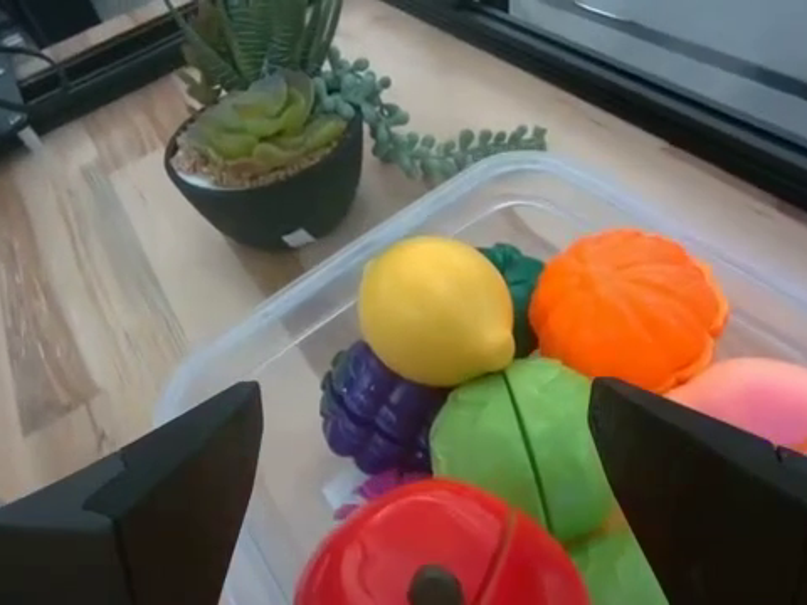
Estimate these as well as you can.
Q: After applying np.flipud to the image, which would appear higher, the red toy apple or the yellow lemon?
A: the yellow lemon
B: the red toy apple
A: B
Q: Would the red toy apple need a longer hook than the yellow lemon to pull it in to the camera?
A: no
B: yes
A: A
